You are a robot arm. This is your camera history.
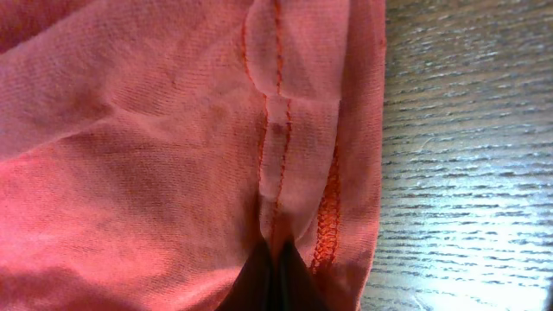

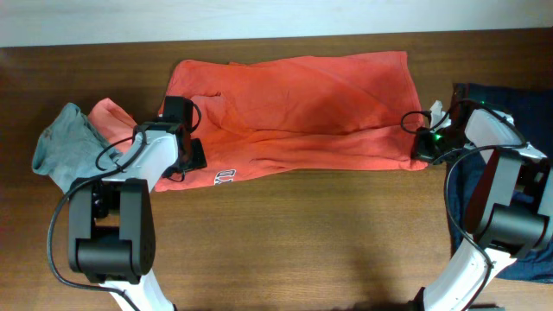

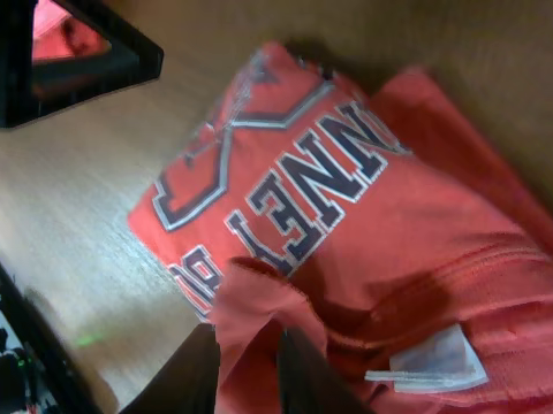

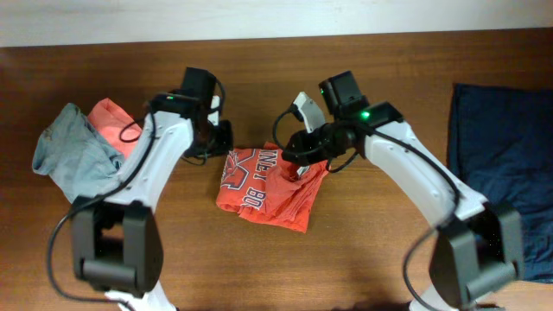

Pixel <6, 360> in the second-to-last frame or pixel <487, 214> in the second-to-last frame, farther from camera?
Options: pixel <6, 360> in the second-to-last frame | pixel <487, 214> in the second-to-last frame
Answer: pixel <6, 360> in the second-to-last frame
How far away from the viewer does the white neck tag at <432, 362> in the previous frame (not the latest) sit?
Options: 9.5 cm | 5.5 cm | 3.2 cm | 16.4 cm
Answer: 16.4 cm
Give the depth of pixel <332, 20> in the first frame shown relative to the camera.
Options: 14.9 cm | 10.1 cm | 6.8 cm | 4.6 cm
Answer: 6.8 cm
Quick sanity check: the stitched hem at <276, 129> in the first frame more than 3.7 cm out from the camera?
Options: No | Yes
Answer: Yes
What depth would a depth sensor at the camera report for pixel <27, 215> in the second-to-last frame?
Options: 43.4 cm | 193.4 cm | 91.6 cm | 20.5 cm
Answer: 43.4 cm
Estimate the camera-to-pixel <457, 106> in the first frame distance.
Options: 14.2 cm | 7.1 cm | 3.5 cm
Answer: 7.1 cm
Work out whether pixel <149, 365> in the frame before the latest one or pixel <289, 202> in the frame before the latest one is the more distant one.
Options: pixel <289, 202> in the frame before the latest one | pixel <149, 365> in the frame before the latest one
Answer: pixel <149, 365> in the frame before the latest one
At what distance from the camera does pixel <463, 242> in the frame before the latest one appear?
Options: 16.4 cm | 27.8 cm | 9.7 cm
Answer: 16.4 cm
